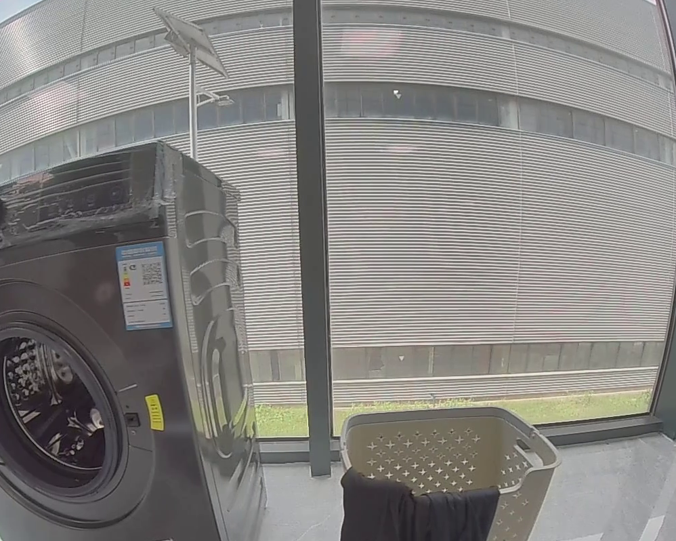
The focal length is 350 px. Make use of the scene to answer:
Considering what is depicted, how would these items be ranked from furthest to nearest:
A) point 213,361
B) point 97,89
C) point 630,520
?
point 97,89 > point 630,520 > point 213,361

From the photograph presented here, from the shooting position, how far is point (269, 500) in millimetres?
846

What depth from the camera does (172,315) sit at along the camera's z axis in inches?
16.71

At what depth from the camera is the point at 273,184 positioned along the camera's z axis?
41.65 inches

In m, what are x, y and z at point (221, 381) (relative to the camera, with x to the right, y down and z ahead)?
(-0.205, 0.186, 0.571)

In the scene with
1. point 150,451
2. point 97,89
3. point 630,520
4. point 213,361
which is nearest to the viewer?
point 150,451

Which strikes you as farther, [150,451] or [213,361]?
[213,361]

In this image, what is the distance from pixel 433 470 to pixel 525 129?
1067mm

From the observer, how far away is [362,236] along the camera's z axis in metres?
1.080

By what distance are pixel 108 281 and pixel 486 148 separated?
42.50 inches

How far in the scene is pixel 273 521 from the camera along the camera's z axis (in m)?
0.761

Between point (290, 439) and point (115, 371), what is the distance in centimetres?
81.6

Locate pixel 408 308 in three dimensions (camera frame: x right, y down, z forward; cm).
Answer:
(22.2, 11.2, 109.8)

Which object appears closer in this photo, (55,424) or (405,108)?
(55,424)

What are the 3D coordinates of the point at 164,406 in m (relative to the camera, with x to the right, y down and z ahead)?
(-0.241, 0.176, 0.427)

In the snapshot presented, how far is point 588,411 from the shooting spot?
1153mm

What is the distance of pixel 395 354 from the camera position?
1107 millimetres

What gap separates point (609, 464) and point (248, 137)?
1603 millimetres

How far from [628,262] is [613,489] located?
0.816 m

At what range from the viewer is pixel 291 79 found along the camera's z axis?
104.8cm

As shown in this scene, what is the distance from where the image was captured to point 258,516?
0.709 meters

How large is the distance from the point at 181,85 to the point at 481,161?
947 millimetres

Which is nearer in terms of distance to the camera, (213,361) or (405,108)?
(213,361)
